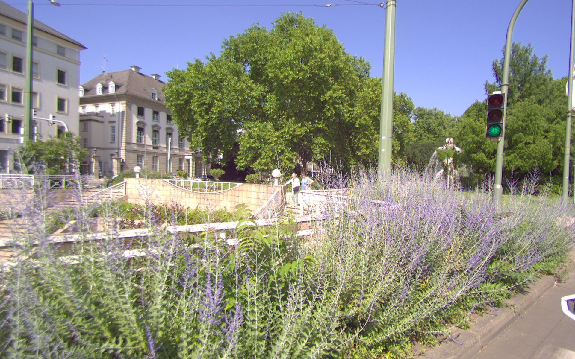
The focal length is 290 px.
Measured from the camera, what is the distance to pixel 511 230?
379cm

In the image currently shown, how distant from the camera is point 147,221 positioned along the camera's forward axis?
3.59 m

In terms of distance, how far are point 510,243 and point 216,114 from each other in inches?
1067

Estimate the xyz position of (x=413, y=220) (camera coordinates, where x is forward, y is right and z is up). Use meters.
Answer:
(2.64, 1.10, -0.34)

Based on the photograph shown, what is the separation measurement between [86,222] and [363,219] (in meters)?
18.2

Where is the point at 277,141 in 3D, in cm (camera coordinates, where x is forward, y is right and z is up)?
(2832, -116, 375)

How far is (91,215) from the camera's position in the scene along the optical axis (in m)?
16.8

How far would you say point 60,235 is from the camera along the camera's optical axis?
49.5ft

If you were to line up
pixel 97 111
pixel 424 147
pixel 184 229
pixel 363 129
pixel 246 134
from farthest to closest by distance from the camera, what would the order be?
1. pixel 424 147
2. pixel 97 111
3. pixel 363 129
4. pixel 246 134
5. pixel 184 229

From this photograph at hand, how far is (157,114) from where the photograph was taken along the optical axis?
56.0 metres

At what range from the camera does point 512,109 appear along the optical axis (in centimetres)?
3216

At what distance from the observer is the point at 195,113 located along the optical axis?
2853 centimetres

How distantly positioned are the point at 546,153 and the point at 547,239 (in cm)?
3123

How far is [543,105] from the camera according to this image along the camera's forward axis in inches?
1250

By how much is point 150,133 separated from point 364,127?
41081 millimetres

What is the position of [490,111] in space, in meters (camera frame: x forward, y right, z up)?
(5.69, 3.88, 1.31)

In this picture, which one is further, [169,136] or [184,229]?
[169,136]

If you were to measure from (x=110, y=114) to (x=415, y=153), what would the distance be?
6075 centimetres

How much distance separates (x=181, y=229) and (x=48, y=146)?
12.1 m

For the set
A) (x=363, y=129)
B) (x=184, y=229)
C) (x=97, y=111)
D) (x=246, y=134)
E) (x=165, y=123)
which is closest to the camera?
(x=184, y=229)

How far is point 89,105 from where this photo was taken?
5308 centimetres

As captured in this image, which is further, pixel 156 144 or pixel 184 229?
pixel 156 144
